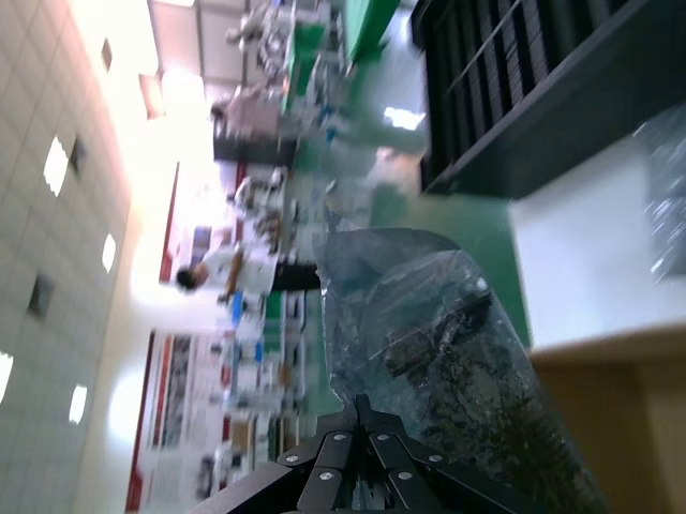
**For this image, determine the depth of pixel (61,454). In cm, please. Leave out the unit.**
577.3

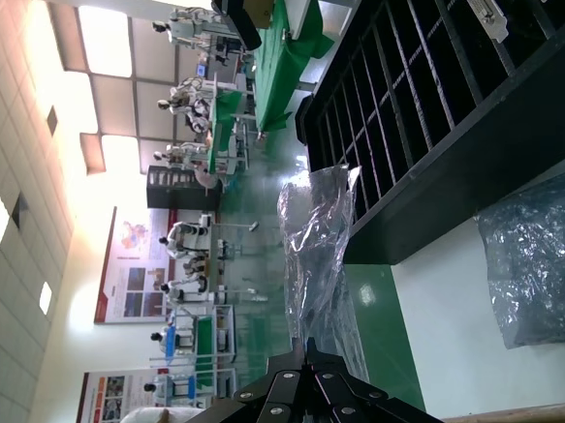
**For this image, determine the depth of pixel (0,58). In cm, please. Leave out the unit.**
497.9

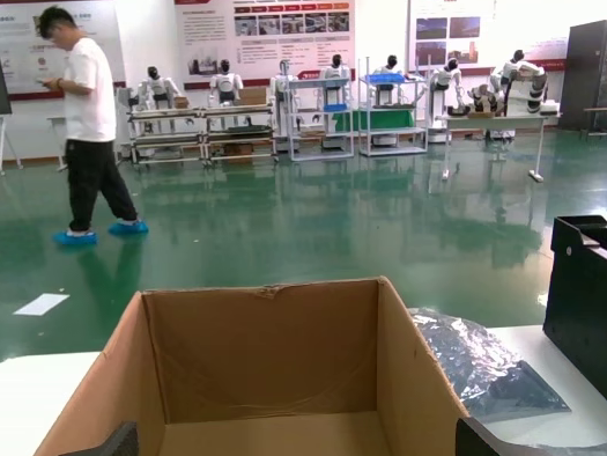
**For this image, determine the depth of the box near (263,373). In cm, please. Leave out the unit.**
46.4

